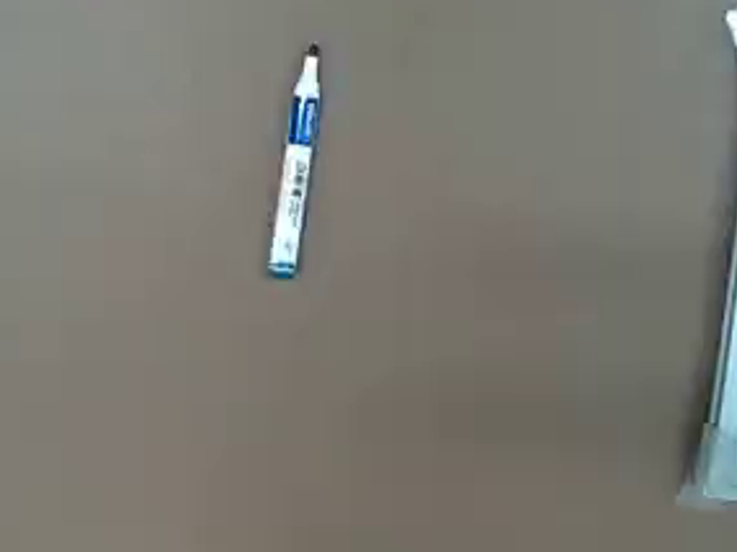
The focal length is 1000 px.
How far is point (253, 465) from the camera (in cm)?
63.4
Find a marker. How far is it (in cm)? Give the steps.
Location: (305, 99)
Opposite edges: (280, 277), (315, 48)
Apparent size = sqrt((315 - 280)^2 + (277 - 48)^2) = 232 px
Physical size: about 13.5 cm
Distance from the camera = focal length * physical size / apparent size = 1000 * 13.5 / 232 = 58.2 cm
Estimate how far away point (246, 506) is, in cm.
64.0
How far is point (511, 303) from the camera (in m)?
0.610
